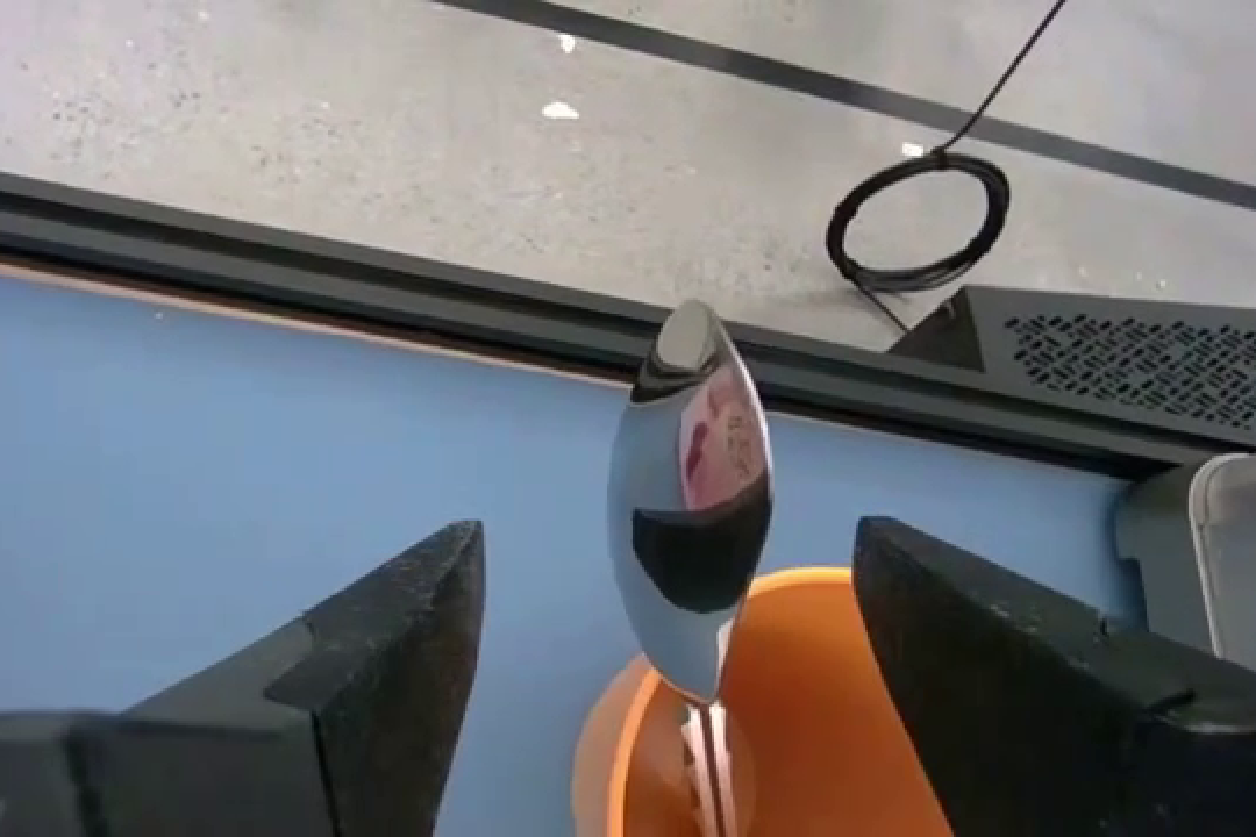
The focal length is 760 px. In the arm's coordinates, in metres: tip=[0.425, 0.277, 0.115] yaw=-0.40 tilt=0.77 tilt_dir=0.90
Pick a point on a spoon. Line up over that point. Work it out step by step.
Spoon: at (687, 503)
Where the gripper would land: (664, 554)
Error right in the image ≈ -0.008 m (measured parallel to the ground, though from here the point appears right of the landing spot)
Error up in the image ≈ -0.001 m
Image right, in the arm's axes = (cos(yaw), sin(yaw)) = (cos(-0.40), sin(-0.40)) = (0.921, -0.389)
Image up, in the arm's axes = (-sin(yaw), cos(yaw)) = (0.389, 0.921)
Move = error right * image right + error up * image up = -0.008 * (0.921, -0.389) + (-0.001) * (0.389, 0.921) = (-0.008, 0.002) m
Goal = tip + move = (0.425, 0.277) + (-0.008, 0.002) = (0.417, 0.279) m
Distance to move = sqrt((-0.008)^2 + 0.002^2) = 0.008 m
Lined up to begin with (within 0.02 m)? 0.008 < 0.02, so yes
